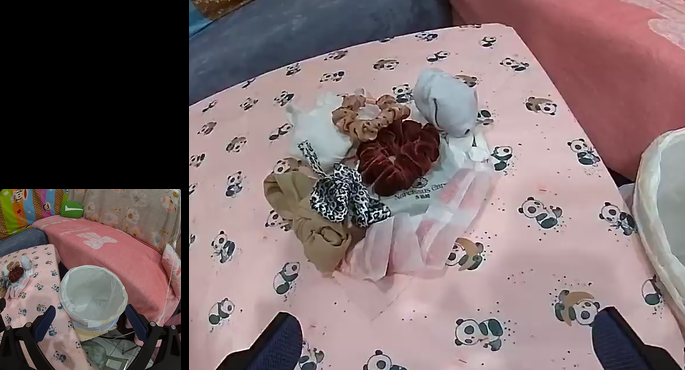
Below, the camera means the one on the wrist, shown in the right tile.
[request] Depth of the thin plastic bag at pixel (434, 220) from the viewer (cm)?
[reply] 28.4 cm
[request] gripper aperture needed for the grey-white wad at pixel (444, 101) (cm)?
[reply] 4.6 cm
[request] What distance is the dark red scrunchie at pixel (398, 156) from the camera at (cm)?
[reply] 28.8 cm
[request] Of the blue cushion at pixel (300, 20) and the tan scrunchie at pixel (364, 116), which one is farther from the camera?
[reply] the blue cushion
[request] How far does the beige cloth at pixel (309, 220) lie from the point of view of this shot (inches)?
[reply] 10.7 in
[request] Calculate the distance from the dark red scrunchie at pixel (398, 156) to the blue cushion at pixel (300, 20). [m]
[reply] 0.550 m
